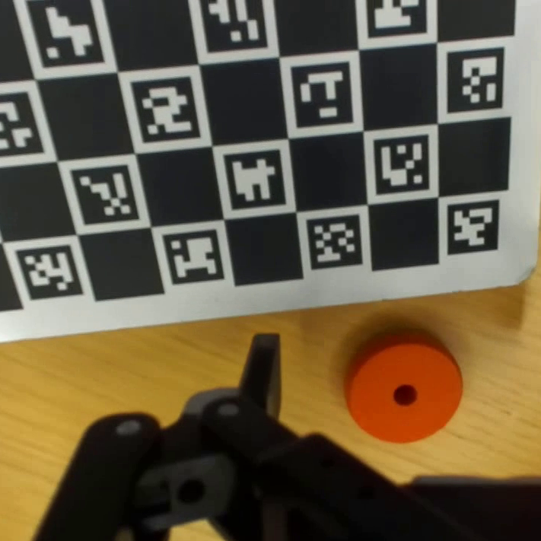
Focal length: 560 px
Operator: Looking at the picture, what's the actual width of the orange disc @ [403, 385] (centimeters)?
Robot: Best guess: 4 cm.
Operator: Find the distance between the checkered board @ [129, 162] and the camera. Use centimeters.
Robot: Roughly 15 cm.
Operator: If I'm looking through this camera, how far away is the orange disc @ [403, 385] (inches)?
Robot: 7 in, roughly.
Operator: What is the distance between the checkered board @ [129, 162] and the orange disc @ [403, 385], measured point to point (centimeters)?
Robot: Estimated: 11 cm.
